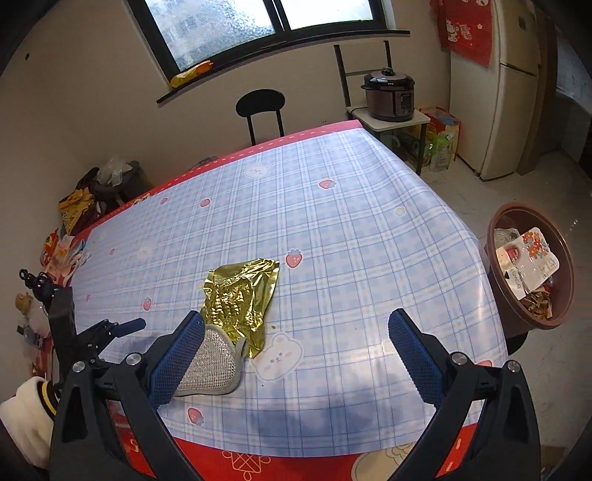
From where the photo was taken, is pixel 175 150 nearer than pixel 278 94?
No

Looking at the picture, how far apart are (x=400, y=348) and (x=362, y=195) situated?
30.9cm

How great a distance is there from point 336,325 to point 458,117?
5.617 ft

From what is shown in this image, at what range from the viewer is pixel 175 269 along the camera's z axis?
38.9 cm

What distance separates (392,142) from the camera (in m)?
1.261

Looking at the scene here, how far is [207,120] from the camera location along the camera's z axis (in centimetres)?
112.2

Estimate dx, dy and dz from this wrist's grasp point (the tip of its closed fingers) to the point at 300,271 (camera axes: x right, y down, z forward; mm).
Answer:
(8, -2, 187)

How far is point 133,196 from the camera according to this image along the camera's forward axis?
4.032 ft

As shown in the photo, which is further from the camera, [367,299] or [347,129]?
[347,129]

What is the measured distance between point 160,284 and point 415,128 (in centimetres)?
149.5

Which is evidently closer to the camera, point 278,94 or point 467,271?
point 467,271

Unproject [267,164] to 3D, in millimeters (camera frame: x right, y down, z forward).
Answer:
(-62, -185, 493)

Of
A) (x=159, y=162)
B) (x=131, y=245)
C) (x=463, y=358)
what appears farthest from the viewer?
(x=159, y=162)

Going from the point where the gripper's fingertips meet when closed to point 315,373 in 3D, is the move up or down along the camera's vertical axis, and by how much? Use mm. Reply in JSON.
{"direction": "down", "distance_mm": 110}

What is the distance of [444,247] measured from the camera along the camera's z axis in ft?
0.796

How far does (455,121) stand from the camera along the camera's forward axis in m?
1.110

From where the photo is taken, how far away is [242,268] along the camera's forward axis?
32.6 cm

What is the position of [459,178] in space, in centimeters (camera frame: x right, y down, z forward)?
(112.6, -46.0, 120.6)

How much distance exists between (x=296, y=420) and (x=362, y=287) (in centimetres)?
18.3

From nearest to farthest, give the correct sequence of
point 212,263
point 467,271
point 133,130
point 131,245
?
point 467,271
point 212,263
point 131,245
point 133,130

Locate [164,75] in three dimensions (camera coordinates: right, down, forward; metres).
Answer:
(-0.748, -0.982, 0.870)

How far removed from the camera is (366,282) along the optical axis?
0.914ft

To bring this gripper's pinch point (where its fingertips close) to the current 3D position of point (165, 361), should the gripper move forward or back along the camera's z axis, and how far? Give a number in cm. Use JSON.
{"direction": "back", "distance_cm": 6.1}

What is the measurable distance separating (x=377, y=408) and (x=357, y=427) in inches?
1.22

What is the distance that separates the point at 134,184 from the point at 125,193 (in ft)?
0.310

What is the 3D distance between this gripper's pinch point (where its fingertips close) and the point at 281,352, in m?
0.160

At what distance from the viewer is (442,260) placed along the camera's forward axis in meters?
0.238
